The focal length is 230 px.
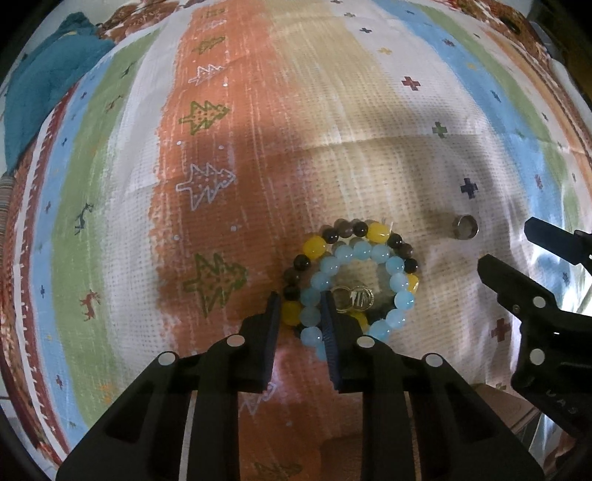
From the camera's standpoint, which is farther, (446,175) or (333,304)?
(446,175)

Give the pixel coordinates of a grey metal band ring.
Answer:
(465,226)

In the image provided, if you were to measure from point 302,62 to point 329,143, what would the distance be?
0.105 metres

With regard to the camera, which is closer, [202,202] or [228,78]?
[202,202]

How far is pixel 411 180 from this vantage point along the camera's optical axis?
141 mm

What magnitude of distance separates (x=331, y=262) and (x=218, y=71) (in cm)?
20.9

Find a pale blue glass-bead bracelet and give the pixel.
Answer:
(355, 285)

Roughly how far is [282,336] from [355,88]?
0.197 m

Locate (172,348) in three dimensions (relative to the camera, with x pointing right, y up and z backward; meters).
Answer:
(-0.082, -0.067, -0.119)

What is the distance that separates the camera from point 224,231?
13.6 centimetres

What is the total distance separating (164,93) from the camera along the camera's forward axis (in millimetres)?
164

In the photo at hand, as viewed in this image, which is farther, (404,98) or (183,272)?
(404,98)

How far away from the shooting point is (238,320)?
0.123m

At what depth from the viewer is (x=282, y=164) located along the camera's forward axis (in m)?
0.145

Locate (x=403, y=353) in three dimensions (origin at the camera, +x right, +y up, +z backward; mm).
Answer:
(65, -68, -120)

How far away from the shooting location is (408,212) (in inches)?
5.39

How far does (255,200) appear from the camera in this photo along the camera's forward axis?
0.140 metres

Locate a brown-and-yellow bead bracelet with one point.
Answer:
[333, 241]

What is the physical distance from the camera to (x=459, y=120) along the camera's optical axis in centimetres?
14.8

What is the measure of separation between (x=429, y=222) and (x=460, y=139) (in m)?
0.093
